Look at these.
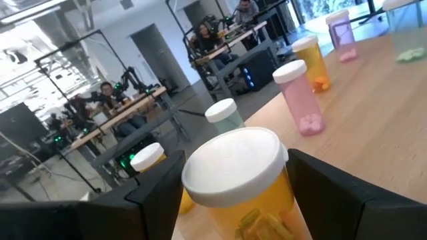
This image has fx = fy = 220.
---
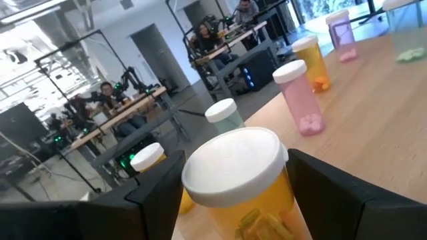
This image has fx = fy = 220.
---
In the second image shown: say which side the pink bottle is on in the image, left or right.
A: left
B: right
B: right
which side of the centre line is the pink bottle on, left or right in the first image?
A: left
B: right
B: right
